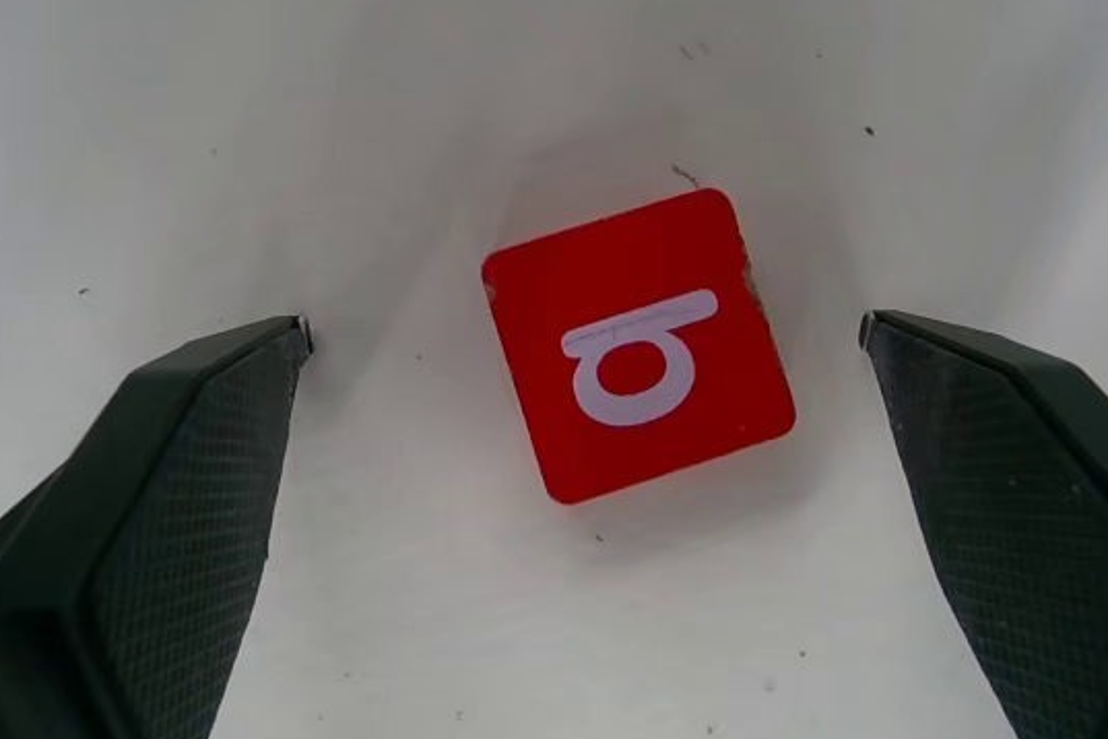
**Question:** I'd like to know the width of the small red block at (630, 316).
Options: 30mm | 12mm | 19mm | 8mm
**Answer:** 30mm

